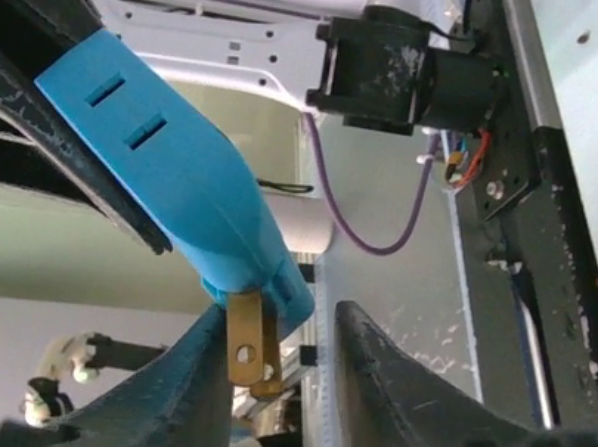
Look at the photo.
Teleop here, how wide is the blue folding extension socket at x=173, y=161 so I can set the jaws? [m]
0.016 m
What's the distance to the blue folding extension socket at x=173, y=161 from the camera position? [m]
0.095 m
